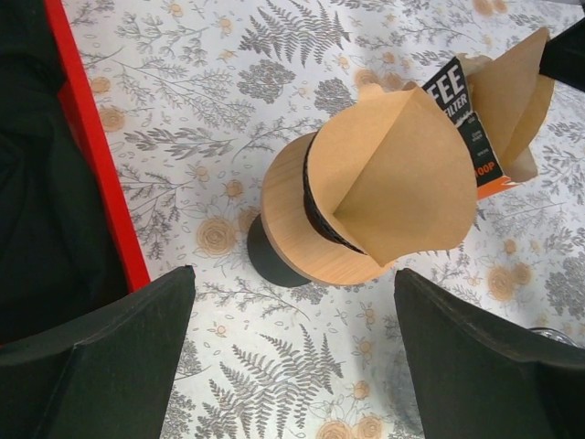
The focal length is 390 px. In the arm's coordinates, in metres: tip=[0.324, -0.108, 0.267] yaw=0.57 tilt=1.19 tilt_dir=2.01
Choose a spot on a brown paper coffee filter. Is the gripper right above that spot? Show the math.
Brown paper coffee filter: pixel (513, 91)
Spot straight below the gripper: (212, 316)
Gap right in the image ≈ 0.242 m
Gap up in the image ≈ 0.199 m
Image right, in the arm's axes = (cos(yaw), sin(yaw)) = (cos(0.57), sin(0.57)) = (0.842, 0.540)
Image up, in the arm's axes = (-sin(yaw), cos(yaw)) = (-0.540, 0.842)
Move = gap right · image right + gap up · image up = 0.242 · (0.842, 0.540) + 0.199 · (-0.540, 0.842) = (0.096, 0.298) m
Goal = tip + move = (0.324, -0.108) + (0.096, 0.298) = (0.420, 0.190) m
Distance to move = √(0.096² + 0.298²) = 0.313 m
Lined up (within 0.02 m)? 0.313 ≥ 0.02, so no
